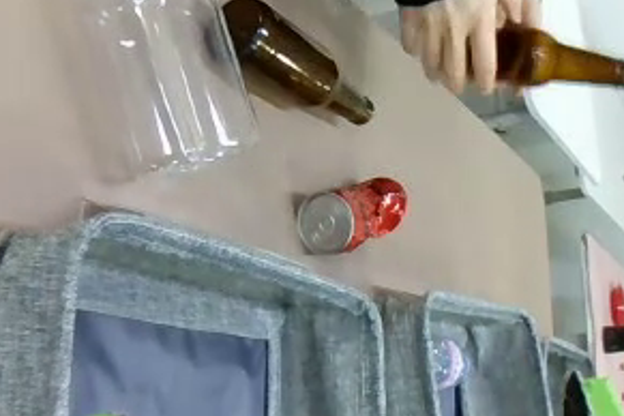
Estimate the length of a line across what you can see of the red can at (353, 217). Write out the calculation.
True span ≈ 4.6 cm
Edge pixels: (345, 188), (361, 244)
Apparent span = sqrt((361 - 345)^2 + (244 - 188)^2) = 58 px
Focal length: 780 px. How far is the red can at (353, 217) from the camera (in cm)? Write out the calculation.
Depth = focal length * true span / apparent span = 780 * 4.6 / 58 = 61.9 cm
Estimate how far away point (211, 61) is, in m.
0.478
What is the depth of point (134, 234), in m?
0.384
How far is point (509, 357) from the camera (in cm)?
84.7
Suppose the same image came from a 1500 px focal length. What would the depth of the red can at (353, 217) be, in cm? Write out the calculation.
Depth = focal length * true span / apparent span = 1500 * 4.6 / 58 = 119.0 cm
